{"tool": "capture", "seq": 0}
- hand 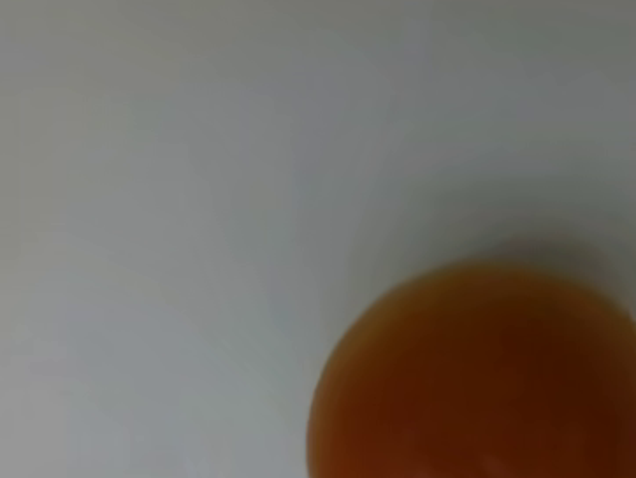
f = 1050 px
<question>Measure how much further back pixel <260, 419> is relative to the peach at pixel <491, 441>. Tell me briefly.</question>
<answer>Around 2.1 inches, I think.</answer>
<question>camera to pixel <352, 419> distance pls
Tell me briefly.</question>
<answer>Around 7.4 inches.</answer>
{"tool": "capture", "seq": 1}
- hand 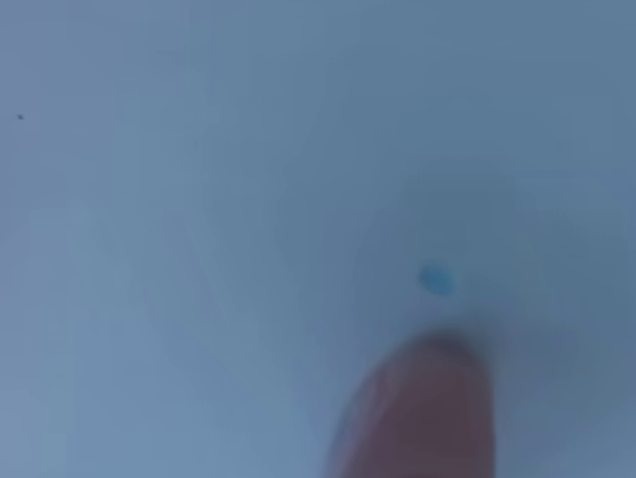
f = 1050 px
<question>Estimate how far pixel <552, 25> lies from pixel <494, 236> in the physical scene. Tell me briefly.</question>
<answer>About 1.8 inches.</answer>
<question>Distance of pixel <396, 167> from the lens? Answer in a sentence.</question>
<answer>It's roughly 9.2 inches from the lens.</answer>
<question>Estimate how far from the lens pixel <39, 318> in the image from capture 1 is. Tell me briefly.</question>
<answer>9.7 inches from the camera.</answer>
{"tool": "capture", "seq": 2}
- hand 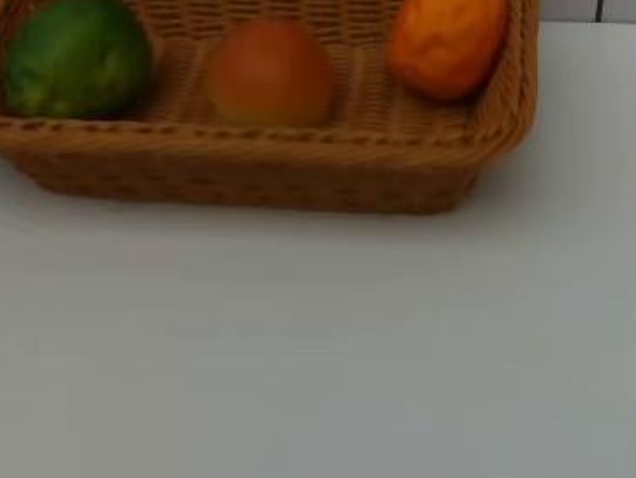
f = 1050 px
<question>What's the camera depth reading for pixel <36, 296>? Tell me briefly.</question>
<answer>Roughly 21.1 inches from the viewpoint.</answer>
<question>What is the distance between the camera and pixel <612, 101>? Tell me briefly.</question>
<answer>24.6 inches.</answer>
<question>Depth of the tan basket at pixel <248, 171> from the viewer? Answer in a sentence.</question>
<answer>I'd say 21.0 inches.</answer>
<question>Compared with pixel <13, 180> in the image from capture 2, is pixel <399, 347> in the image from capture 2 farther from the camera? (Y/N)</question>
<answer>N</answer>
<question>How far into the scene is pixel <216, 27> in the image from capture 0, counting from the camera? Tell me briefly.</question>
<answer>Close to 8.9 inches.</answer>
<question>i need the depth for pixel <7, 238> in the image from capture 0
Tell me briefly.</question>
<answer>9.3 inches from the camera.</answer>
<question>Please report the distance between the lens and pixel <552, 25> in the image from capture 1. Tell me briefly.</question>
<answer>Roughly 9.0 inches from the viewpoint.</answer>
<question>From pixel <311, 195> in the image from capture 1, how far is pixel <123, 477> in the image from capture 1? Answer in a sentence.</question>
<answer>I get 3.1 inches.</answer>
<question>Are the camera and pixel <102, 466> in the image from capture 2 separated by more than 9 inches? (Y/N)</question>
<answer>Y</answer>
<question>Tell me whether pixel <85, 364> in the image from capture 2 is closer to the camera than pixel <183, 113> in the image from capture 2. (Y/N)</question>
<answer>Y</answer>
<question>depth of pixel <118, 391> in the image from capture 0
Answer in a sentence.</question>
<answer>I'd estimate 9.2 inches.</answer>
